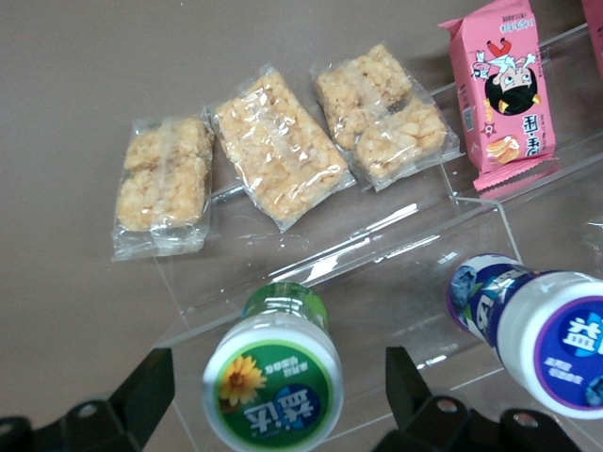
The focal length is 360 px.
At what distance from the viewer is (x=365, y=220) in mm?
303

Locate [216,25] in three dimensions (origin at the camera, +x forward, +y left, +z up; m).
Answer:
(0.296, 0.073, 0.165)

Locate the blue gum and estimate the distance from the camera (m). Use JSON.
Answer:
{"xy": [538, 334], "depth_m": 0.136}

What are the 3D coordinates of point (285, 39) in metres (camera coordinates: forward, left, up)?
(0.296, 0.017, 0.154)

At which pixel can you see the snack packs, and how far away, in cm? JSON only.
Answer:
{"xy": [274, 146], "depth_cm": 26.6}

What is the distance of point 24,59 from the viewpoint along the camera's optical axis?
0.299 meters

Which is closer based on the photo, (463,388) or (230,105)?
(230,105)

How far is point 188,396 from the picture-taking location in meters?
0.313

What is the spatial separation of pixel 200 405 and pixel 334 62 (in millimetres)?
313

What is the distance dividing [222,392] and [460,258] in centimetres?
23.6

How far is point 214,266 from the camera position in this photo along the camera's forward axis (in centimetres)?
30.6

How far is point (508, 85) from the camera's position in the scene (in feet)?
0.759

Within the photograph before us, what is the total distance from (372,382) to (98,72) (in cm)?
34.9

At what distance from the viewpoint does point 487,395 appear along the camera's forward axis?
12.24 inches

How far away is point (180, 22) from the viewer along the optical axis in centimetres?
29.6

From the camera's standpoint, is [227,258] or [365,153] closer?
[365,153]

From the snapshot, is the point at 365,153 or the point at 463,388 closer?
the point at 365,153

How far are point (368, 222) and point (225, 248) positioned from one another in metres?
0.122

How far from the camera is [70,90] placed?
30.0 cm

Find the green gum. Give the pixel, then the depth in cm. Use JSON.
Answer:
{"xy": [277, 383], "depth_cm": 13.4}
